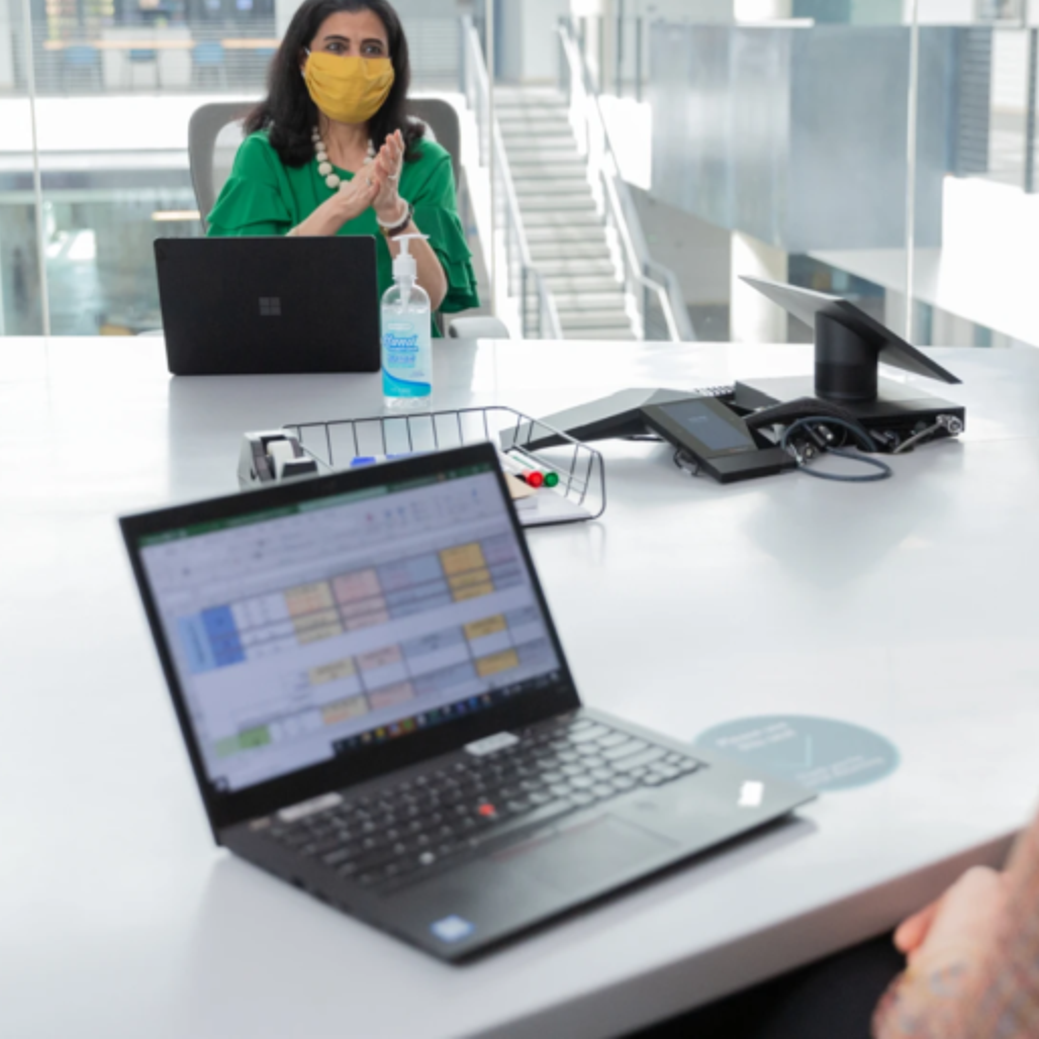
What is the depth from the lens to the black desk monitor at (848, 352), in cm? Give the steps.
Edges: (736, 384), (962, 417)
Actual size parallel to the image plane ≈ 30.9 cm
Apparent size = sqrt((962 - 736)^2 + (417 - 384)^2) = 228 px
Focal length ≈ 1690 px
Depth = focal length * actual size / apparent size = 1690 * 30.9 / 228 = 229.0 cm
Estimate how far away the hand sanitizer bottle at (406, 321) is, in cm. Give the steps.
Edges: (404, 234), (407, 407)
Actual size parallel to the image plane ≈ 25.8 cm
Apparent size = sqrt((407 - 404)^2 + (407 - 234)^2) = 173 px
Depth = focal length * actual size / apparent size = 1690 * 25.8 / 173 = 252.0 cm
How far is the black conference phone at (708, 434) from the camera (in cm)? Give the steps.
Edges: (640, 409), (795, 466)
Actual size parallel to the image plane ≈ 21.1 cm
Apparent size = sqrt((795 - 640)^2 + (466 - 409)^2) = 165 px
Depth = focal length * actual size / apparent size = 1690 * 21.1 / 165 = 216.1 cm
